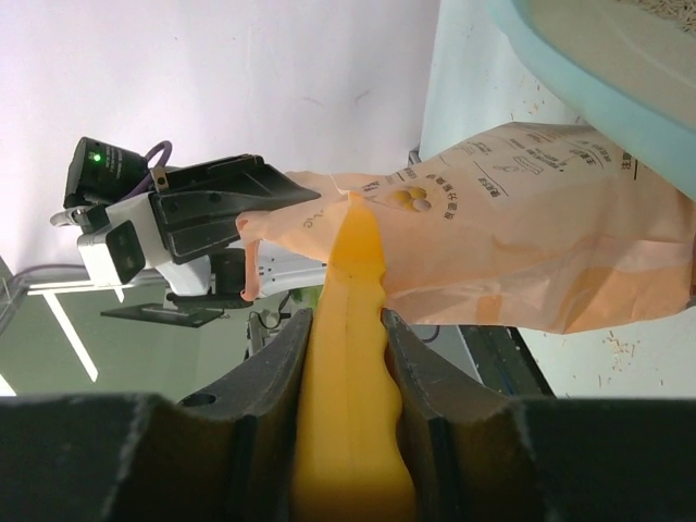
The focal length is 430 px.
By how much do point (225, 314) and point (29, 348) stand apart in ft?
1.35

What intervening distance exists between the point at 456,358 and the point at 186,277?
457 millimetres

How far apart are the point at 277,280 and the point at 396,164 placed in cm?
42.5

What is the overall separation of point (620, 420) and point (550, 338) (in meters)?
0.47

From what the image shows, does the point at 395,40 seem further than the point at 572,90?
Yes

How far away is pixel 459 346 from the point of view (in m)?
0.71

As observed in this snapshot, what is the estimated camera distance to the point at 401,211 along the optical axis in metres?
0.21

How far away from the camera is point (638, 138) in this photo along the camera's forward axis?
5.21 inches

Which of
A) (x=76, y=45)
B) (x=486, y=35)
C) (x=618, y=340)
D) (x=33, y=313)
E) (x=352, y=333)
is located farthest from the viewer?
(x=33, y=313)

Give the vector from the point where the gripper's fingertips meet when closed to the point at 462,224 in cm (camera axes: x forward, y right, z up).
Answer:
(6.1, 5.5, 3.6)

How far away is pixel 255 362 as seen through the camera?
93 millimetres

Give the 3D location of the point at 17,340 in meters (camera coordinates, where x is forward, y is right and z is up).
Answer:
(0.905, -0.722, -0.166)

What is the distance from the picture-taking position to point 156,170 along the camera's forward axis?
13.24 inches

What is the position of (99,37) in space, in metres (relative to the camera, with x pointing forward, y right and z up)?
(0.706, -0.426, 0.380)

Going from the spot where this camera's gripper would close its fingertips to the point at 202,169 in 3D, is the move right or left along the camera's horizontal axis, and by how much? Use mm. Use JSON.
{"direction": "left", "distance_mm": 127}

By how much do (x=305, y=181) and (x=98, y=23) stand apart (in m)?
0.59

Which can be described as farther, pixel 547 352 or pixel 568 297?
pixel 547 352

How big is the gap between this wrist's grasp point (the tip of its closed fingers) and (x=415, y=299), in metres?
0.06

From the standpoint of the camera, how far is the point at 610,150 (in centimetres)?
24.1

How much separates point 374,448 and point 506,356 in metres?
0.52

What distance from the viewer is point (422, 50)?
799 millimetres

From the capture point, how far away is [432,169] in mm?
257

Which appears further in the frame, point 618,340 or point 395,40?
point 395,40

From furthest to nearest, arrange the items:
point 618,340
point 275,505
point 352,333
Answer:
1. point 618,340
2. point 352,333
3. point 275,505

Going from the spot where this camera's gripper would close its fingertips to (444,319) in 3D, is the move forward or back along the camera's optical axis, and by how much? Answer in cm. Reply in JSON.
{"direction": "forward", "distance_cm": 6.5}

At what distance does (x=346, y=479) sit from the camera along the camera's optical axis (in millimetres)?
71

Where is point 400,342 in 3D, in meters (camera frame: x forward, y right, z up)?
(0.105, 0.012, -0.019)
